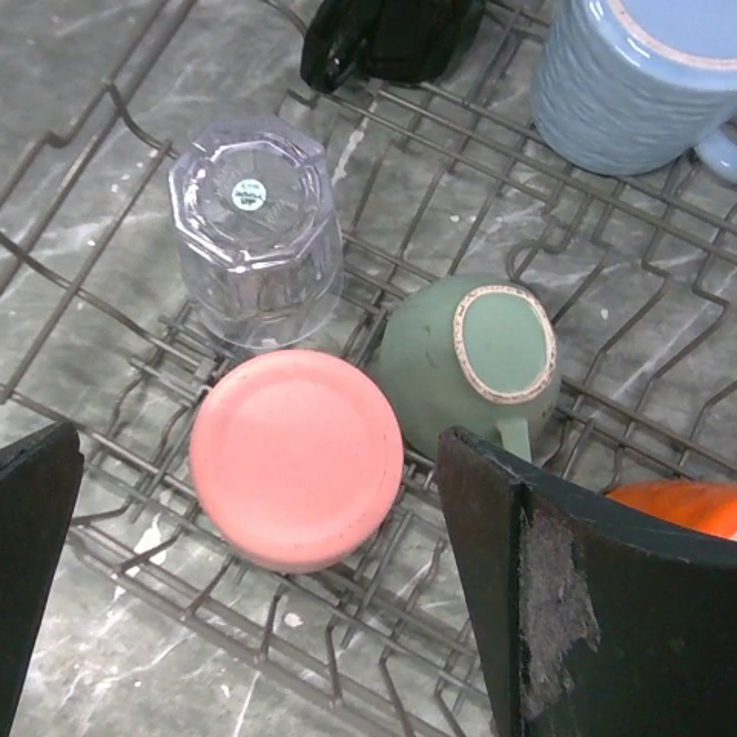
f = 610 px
How far to the left or right of where the gripper is pointing is the orange mug at (723, 510)?
Options: 16 cm to the left | 16 cm to the right
16 cm to the right
Tell me whether the jaws would still fall short of the mint-green cup once pushed 3 cm along their axis.
Options: Yes | No
Yes
Q: how far are the fingertips from the light-blue mug at (639, 83)?
Options: 2 cm | 23 cm | 5 cm | 11 cm
23 cm
Estimate the distance from the camera to the orange mug at (723, 510).
Options: 8 cm | 21 cm | 15 cm | 11 cm
21 cm
lateral delta fingertips to the mint-green cup
Options: 8 cm to the left | 8 cm to the right
8 cm to the right
